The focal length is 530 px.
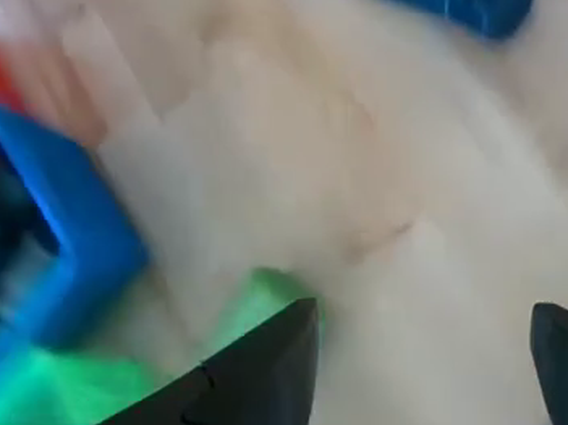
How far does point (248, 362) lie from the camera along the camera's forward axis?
7.8 centimetres

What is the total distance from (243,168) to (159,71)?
0.293ft

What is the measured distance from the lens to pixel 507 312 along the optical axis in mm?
203

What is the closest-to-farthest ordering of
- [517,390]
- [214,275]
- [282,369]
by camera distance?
[282,369] < [517,390] < [214,275]

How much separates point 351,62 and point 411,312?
125mm

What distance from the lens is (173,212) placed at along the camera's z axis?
302 millimetres

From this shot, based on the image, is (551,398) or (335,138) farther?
(335,138)

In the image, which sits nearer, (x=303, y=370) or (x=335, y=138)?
(x=303, y=370)

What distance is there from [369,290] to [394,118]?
0.264 ft

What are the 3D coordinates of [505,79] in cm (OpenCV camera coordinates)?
(9.4, -5.7, 21.2)

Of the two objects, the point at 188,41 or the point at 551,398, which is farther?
the point at 188,41

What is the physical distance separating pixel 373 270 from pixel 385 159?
0.052 m

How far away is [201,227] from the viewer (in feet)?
0.958

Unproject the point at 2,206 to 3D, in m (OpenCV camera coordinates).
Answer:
(-0.134, -0.003, 0.281)

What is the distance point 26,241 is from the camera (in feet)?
0.934

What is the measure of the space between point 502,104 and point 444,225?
0.058 metres

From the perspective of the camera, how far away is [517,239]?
0.669 ft

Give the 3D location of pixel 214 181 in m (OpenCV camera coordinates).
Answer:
(-0.036, -0.016, 0.293)

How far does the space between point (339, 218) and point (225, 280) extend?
7.0 cm

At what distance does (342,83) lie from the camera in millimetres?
259

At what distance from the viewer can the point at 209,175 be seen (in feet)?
0.968

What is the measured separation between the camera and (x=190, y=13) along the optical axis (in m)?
0.322

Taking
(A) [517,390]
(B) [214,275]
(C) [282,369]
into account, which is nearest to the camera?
(C) [282,369]
